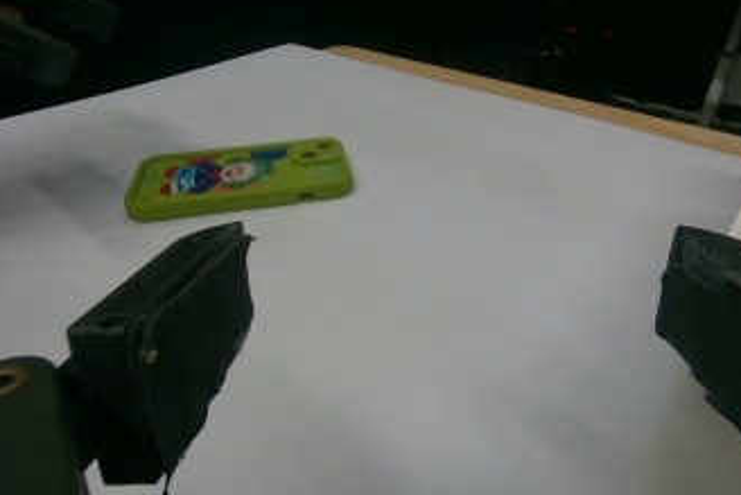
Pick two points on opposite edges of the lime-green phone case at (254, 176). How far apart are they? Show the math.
Real span ≈ 14.8 cm
Edge pixels: (130, 190), (348, 166)
Span in the image = sqrt((348 - 130)^2 + (190 - 166)^2) = 219 px
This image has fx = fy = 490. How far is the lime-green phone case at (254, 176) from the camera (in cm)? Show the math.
Depth = focal length * real span / span in the image = 490 * 14.8 / 219 = 33.1 cm
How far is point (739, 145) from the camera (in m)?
0.448
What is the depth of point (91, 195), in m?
0.348
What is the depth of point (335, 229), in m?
0.310
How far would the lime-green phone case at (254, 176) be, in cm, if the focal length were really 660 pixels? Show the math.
Depth = focal length * real span / span in the image = 660 * 14.8 / 219 = 44.6 cm
